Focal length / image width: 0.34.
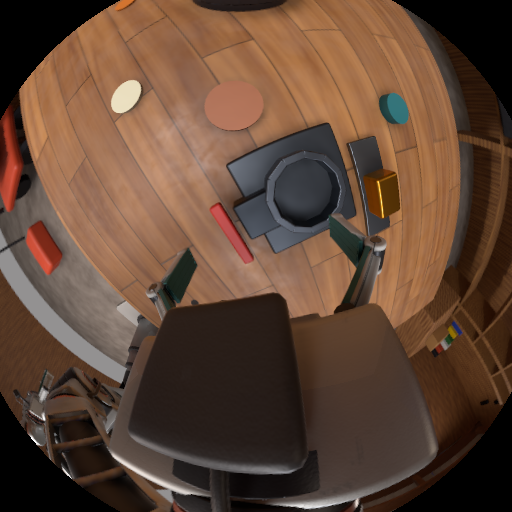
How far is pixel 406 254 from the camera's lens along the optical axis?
33.5 cm

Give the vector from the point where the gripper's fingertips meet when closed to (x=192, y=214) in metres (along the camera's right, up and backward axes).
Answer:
(-0.099, 0.048, -0.075)

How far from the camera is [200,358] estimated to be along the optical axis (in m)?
0.03

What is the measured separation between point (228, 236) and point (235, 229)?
12 millimetres

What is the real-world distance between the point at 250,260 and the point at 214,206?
8.5cm

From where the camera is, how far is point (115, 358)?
92.79 inches

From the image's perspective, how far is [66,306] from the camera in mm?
1500

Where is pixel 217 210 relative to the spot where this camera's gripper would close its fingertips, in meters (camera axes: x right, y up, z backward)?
(-0.047, 0.037, -0.020)

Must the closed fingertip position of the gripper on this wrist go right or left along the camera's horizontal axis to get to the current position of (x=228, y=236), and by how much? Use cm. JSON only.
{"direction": "left", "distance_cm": 3.6}

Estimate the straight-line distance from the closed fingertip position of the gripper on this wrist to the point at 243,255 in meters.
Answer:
0.06

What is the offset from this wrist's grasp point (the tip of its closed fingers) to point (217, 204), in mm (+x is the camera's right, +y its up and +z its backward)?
(-46, 43, -17)

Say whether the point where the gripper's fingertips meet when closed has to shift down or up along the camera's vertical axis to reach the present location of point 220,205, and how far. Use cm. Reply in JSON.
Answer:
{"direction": "up", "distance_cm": 4.2}

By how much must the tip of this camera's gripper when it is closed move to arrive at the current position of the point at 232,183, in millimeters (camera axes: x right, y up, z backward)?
(-36, 87, -57)

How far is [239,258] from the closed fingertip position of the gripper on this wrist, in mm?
130

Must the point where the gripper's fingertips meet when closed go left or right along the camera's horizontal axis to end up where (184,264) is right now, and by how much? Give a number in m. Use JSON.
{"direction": "left", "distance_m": 0.072}

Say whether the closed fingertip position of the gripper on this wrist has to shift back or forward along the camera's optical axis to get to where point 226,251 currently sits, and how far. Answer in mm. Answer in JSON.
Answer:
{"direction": "forward", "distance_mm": 115}

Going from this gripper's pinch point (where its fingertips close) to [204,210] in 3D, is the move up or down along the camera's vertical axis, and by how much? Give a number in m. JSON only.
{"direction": "up", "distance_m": 0.052}

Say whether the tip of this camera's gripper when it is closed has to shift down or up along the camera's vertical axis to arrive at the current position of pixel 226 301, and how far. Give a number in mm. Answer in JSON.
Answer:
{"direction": "down", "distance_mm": 26}

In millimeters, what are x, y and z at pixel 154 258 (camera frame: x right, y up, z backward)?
(-184, -5, -280)
